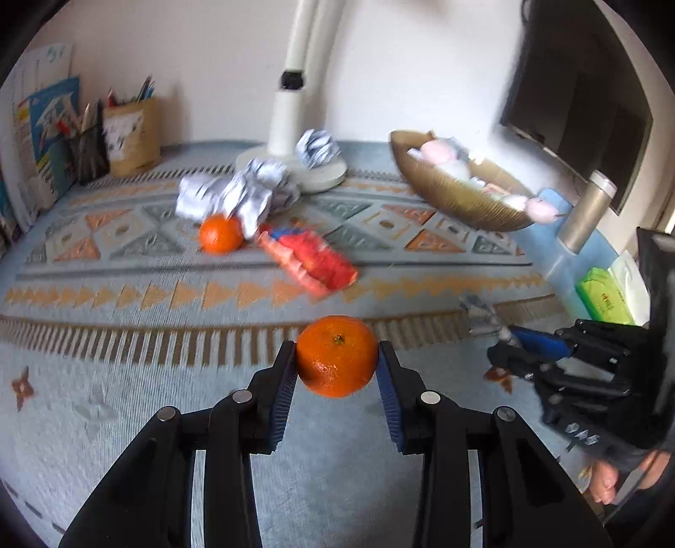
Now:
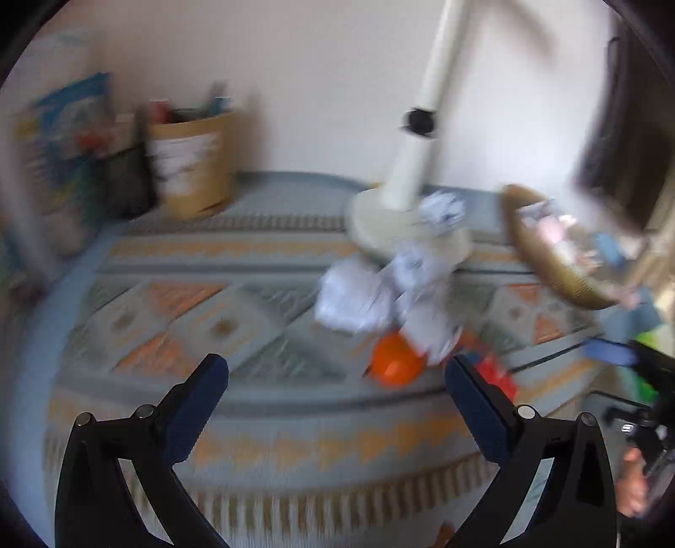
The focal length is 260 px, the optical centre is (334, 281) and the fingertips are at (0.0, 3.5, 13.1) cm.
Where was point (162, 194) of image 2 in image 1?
[108, 160]
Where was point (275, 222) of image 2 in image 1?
[185, 173]
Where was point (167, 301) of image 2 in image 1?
[94, 222]
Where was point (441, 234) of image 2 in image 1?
[311, 168]
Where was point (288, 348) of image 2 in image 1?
[156, 237]
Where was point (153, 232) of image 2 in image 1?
[100, 187]
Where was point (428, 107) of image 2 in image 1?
[294, 68]
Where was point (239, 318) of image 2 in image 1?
[132, 224]
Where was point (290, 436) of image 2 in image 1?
[131, 286]
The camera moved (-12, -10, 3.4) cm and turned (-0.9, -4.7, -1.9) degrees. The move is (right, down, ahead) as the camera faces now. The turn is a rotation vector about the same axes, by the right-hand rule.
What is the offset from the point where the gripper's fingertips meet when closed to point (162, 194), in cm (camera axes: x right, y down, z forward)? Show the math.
Match in image 1: (108, 160)
Lens distortion: too large to triangulate
Depth by eye ~ 23.7 cm
Right of the camera ~ -19.8 cm
Down from the camera ~ -9.9 cm
Offset = (right, down, depth) - fingertips = (-19.8, -9.9, 23.7) - (0.0, 3.5, 13.1) = (-19.8, -13.4, 10.6) cm
Would closing now pinch that exact spot? no
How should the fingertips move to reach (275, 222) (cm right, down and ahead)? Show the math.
Match in image 1: (185, 173)
Lens distortion: too large to triangulate
Depth by eye ~ 27.9 cm
Right of the camera ~ -6.6 cm
Down from the camera ~ -6.5 cm
Offset = (right, down, depth) - fingertips = (-6.6, -6.5, 27.9) - (0.0, 3.5, 13.1) = (-6.6, -10.0, 14.8) cm
Would closing now pinch that exact spot? no
